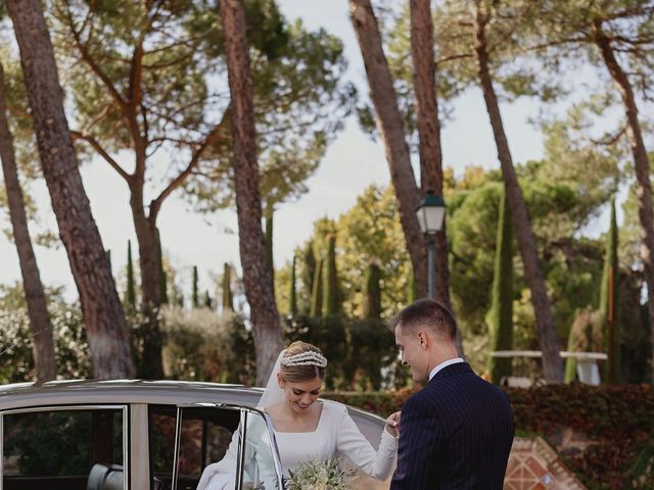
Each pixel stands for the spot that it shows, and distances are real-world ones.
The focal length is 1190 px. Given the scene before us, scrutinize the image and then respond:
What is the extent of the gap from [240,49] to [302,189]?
13225mm

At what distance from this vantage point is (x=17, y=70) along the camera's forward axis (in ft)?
82.9

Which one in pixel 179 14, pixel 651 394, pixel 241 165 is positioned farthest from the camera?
pixel 179 14

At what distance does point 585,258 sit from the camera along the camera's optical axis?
45.4m

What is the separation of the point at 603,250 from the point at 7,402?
43.1 metres

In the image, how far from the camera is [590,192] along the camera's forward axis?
46406 mm

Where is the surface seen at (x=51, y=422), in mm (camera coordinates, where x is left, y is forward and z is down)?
(2168, 9398, 1396)

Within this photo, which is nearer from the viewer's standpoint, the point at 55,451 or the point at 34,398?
the point at 34,398

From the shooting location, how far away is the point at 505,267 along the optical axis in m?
35.4

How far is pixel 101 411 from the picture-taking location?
568 centimetres

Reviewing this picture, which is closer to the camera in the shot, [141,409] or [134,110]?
[141,409]

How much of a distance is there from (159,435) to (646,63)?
2195cm

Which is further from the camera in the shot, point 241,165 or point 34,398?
point 241,165

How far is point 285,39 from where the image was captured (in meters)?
26.9

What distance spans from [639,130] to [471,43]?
182 inches

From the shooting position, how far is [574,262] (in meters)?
44.7

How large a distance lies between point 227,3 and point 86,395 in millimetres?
12180

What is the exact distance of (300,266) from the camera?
192ft

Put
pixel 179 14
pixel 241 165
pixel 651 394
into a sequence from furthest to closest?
1. pixel 179 14
2. pixel 241 165
3. pixel 651 394

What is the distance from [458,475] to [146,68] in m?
23.8

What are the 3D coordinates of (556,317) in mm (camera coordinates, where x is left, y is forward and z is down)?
(-8473, 44094, 2699)

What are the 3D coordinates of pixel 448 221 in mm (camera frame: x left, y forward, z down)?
(-4650, 45844, -922)

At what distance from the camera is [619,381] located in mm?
38031
